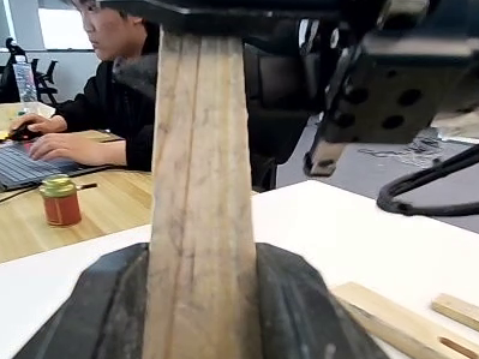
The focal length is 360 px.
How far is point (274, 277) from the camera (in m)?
0.076
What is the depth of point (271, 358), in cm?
7.1
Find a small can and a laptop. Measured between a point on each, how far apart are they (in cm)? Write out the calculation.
Small can: pixel (58, 190), depth ≈ 54.1 cm
Laptop: pixel (7, 166), depth ≈ 78.6 cm
Offset across the image ≈ 21.2 cm
Depth offset = 78.6 - 54.1 = 24.5 cm
Distance = √(offset across the image² + depth offset²) = √(21.2² + 24.5²) = 32.4 cm
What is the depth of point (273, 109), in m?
0.173
